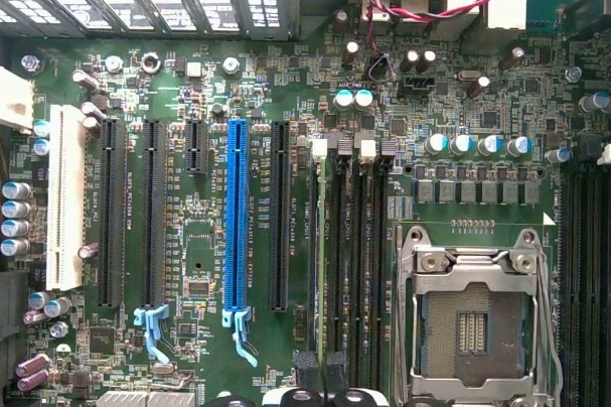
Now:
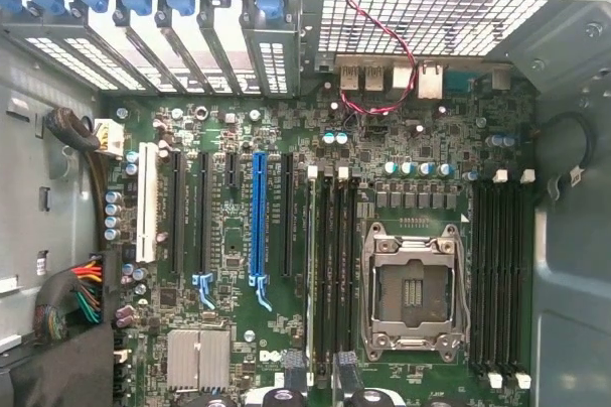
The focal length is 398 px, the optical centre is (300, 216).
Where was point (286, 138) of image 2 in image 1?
[279, 100]
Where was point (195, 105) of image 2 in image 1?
[142, 51]
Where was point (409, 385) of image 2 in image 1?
out of view
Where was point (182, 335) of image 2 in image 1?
[120, 401]
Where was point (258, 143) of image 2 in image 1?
[236, 107]
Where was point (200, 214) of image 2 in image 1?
[147, 214]
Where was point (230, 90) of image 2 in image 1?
[193, 27]
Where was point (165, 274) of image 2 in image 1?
[96, 307]
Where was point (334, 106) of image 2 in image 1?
[352, 47]
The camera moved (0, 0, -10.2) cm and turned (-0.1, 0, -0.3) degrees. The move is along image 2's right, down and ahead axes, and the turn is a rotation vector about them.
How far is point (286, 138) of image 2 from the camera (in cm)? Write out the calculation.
Match in image 1: (279, 100)
Lens distortion: small
Corrected for the turn = (279, 100) rotated by (0.1, 0, 0.3) degrees = (280, 99)
Shift in y = 99 - 138 = -39 px
Pixels from centre = 99 - 216 = -117 px
Depth = (focal length · move down - pixels from centre · move ahead) / shift = (398 · 0 - (-117) · (-10.2)) / (-39) = (0 - 1193.4) / (-39) = -1193.4 / (-39) = 30.6 cm
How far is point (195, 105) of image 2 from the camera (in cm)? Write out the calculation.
Match in image 1: (142, 51)
Lens distortion: small
Corrected for the turn = (142, 51) rotated by (0.1, 0, 0.3) degrees = (143, 49)
Shift in y = 49 - 105 = -56 px
Pixels from centre = 49 - 216 = -167 px
Depth = (focal length · move down - pixels from centre · move ahead) / shift = (398 · 0 - (-167) · (-10.2)) / (-56) = (0 - 1703.4) / (-56) = -1703.4 / (-56) = 30.4 cm
